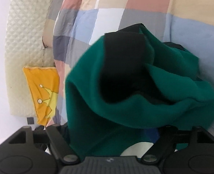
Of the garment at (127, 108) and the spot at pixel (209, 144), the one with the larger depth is the garment at (127, 108).
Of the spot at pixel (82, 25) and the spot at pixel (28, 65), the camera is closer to the spot at pixel (82, 25).
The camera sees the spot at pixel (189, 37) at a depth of 7.5 inches.
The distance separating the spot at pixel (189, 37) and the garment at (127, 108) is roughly 7.6 inches.
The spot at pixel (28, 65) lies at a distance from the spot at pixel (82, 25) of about 27.5 inches.
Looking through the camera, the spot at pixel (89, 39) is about 21.6 inches away.
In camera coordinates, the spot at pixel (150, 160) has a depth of 2.2 inches.
